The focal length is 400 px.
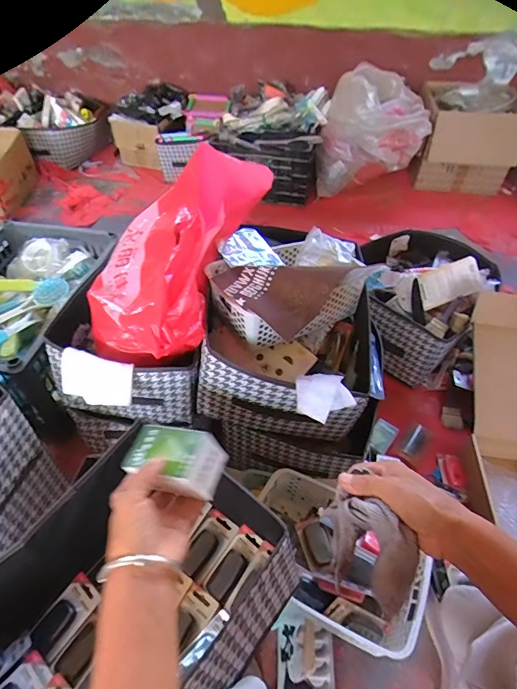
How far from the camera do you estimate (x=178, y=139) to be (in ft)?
5.226

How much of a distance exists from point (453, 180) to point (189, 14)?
1.276 metres

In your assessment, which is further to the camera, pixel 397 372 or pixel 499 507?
pixel 397 372

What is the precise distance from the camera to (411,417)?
0.982 metres

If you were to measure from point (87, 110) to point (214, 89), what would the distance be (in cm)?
59.9

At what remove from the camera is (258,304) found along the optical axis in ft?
2.155

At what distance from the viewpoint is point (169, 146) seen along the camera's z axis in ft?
5.329

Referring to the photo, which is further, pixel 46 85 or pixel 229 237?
pixel 46 85

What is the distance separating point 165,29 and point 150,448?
6.517 ft

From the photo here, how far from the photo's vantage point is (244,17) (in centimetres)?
162.2

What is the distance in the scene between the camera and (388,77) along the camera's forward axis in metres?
1.411

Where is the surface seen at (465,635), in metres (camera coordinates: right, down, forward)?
(0.306, 0.431, 0.592)

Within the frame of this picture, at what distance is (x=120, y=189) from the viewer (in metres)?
1.678

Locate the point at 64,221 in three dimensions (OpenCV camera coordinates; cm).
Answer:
(-76.7, -48.6, 158.4)

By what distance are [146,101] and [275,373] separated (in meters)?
1.594

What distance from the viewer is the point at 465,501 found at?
2.793ft

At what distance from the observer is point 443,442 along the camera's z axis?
95.1 centimetres

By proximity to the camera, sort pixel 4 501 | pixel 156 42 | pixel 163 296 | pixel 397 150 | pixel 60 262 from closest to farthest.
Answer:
pixel 163 296 → pixel 4 501 → pixel 60 262 → pixel 397 150 → pixel 156 42

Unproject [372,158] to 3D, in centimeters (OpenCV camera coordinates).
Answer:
(42.3, -68.8, 148.0)

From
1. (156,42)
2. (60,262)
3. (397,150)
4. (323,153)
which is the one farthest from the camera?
(156,42)

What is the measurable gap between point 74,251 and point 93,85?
139.5 centimetres

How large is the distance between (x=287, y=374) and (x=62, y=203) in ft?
4.548

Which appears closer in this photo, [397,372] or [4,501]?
[4,501]
